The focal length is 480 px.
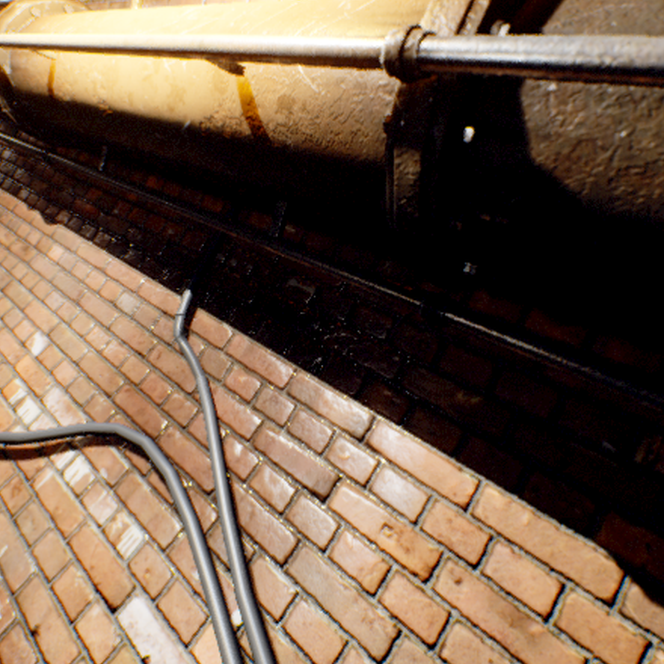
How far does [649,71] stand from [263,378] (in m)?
1.31

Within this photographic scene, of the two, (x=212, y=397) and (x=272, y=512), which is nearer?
(x=272, y=512)

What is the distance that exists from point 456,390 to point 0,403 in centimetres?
182

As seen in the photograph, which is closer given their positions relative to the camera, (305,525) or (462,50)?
(462,50)

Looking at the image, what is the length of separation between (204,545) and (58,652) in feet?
1.56

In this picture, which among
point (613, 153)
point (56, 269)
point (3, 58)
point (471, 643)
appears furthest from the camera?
point (56, 269)

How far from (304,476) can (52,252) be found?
197cm

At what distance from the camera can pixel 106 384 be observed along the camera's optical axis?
1845mm

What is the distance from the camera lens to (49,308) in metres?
2.24

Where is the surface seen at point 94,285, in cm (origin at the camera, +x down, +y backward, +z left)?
(-22, -220, 111)

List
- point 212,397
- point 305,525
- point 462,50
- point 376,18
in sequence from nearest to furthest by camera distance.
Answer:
point 462,50 → point 376,18 → point 305,525 → point 212,397

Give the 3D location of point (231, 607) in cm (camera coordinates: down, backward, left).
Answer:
(69, -126, 26)

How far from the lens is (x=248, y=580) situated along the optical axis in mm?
1228

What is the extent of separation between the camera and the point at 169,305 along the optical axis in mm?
1918

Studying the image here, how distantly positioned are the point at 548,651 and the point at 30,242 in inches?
114

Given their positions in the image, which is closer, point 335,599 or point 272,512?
point 335,599

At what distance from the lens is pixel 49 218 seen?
8.71 feet

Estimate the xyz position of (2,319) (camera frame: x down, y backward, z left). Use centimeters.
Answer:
(-7, -232, 163)

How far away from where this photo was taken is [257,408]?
1.55 m

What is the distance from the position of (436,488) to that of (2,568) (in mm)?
1343

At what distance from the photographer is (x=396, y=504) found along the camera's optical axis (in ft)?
4.13

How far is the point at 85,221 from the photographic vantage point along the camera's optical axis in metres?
2.46

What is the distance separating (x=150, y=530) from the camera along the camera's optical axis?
4.75 feet
